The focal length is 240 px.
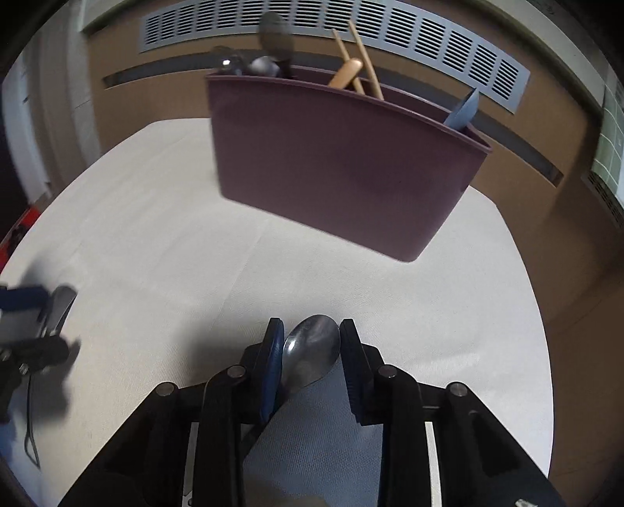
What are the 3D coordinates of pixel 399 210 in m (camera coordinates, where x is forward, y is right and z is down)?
(0.142, 0.056, -0.034)

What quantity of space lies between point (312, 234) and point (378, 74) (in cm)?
23.9

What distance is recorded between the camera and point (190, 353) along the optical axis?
110mm

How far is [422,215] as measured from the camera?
13.8 centimetres

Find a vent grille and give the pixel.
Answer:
[429,43]

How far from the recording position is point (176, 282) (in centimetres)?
13.5

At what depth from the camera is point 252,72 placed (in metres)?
0.138

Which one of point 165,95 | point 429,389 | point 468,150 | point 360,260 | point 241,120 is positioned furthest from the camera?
point 165,95

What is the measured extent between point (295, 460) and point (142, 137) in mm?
421

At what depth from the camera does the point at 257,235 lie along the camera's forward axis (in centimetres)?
16.9

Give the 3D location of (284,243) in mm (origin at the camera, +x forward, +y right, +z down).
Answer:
(168, -19, -15)

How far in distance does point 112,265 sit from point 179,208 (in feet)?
0.240

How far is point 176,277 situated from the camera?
137 mm

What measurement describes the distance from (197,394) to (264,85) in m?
0.153

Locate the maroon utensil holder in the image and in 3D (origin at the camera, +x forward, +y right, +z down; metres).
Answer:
(335,172), at (0.138, 0.015, -0.056)

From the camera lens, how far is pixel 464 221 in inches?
8.93

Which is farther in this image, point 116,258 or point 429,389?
point 116,258

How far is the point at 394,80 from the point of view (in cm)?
22.5

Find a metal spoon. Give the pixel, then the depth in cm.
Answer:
[310,351], 11.5 cm

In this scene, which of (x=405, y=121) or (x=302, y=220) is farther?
(x=302, y=220)
